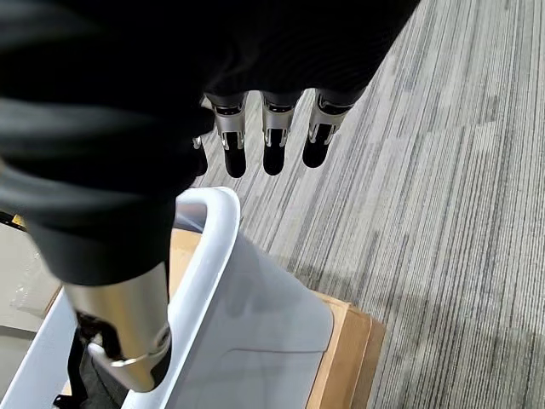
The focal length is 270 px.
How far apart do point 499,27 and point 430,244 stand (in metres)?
0.57

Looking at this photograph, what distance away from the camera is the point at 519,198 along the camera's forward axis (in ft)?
1.51

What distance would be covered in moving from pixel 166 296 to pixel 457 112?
0.76 m

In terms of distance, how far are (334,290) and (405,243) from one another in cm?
18.3

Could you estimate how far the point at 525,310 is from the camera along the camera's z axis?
39.8 centimetres

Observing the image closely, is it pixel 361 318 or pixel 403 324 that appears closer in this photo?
pixel 361 318

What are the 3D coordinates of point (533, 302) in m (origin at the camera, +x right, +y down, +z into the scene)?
(0.411, 0.127, 0.395)

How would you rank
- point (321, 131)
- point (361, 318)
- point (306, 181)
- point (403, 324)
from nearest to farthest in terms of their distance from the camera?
point (321, 131)
point (361, 318)
point (403, 324)
point (306, 181)

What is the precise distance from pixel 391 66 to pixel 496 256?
24.62 inches

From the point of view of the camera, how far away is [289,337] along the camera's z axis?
31.6 cm

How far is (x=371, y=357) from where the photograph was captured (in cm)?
46.3

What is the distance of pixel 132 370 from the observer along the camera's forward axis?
76 millimetres

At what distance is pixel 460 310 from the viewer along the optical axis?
449mm

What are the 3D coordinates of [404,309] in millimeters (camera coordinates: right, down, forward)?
(270, 171, 499)

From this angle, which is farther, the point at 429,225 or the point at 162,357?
the point at 429,225

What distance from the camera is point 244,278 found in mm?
253

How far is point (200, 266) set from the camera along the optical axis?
0.19 metres

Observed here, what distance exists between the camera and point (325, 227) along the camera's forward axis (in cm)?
70.6

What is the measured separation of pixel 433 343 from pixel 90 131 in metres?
0.57

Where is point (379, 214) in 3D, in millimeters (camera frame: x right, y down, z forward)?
(276, -8, 617)

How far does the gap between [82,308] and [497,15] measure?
999 mm

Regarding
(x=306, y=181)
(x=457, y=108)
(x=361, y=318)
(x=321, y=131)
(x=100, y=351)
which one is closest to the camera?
(x=100, y=351)

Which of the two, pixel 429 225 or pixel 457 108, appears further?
pixel 457 108
